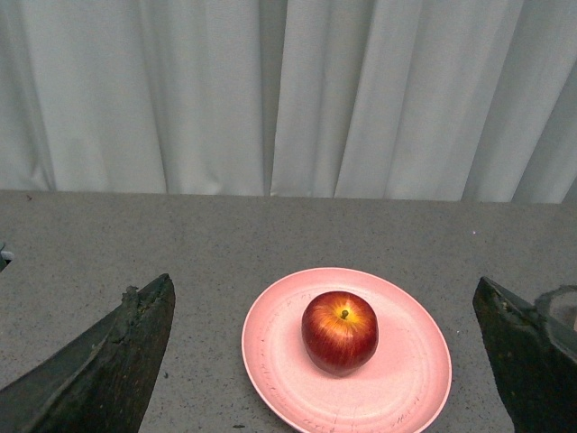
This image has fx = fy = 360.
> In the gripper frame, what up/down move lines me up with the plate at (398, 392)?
26.8 centimetres down
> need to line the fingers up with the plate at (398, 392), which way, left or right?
Right
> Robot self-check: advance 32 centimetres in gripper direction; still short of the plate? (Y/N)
N
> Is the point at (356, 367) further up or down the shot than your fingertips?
Down
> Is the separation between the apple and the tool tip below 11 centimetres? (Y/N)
N
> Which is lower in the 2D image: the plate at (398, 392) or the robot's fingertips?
The plate at (398, 392)
